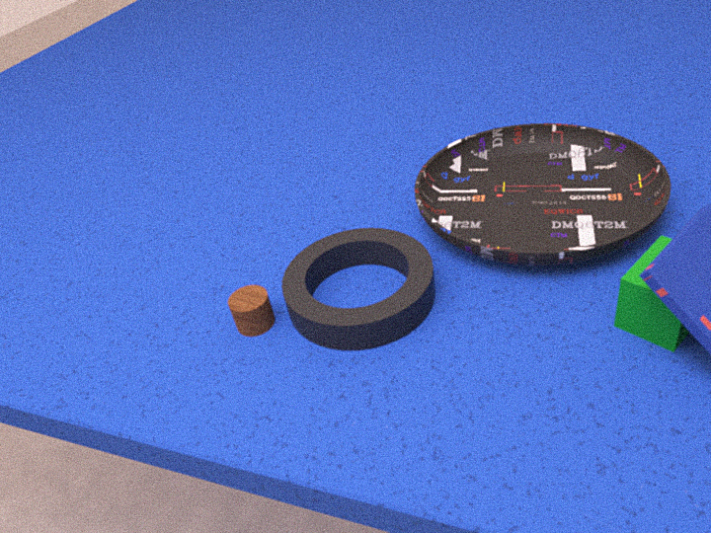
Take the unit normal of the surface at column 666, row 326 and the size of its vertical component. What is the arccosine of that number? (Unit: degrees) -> 90
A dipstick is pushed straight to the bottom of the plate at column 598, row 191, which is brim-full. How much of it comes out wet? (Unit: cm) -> 2.1
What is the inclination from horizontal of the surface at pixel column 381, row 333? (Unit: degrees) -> 90
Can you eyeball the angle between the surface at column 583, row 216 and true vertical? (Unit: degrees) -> 90
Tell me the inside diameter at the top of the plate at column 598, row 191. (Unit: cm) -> 18.9
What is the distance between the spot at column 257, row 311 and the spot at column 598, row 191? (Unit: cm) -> 29.4
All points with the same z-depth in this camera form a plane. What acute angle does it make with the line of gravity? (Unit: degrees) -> 38
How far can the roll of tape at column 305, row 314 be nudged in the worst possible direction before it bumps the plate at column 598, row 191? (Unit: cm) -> 1.9
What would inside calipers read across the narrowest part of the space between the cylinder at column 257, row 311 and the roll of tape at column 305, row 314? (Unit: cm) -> 1.1
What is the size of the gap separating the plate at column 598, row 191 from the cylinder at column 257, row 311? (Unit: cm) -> 13.6
